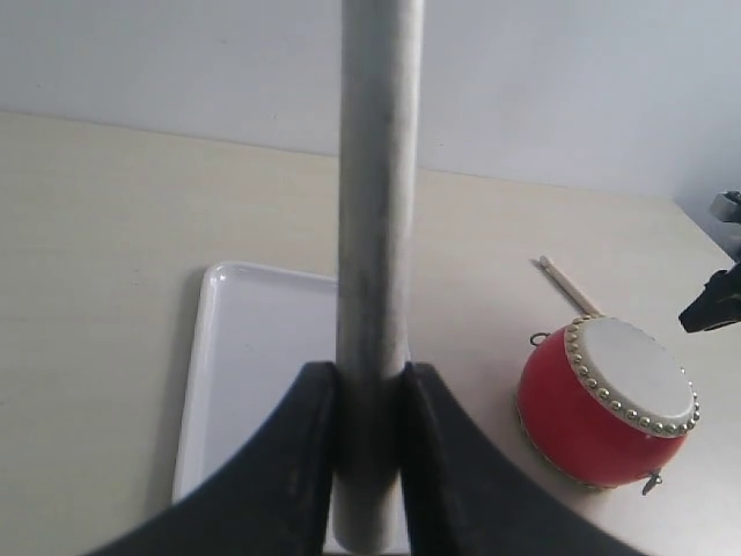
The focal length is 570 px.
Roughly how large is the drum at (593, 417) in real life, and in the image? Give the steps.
True span ≈ 14.4 cm
Opposite edges: (561, 469), (645, 335)
Apparent span = √((645 − 561)² + (469 − 335)²) = 158 px
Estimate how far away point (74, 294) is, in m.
0.470
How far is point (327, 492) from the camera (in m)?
0.098
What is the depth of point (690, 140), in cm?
94.8
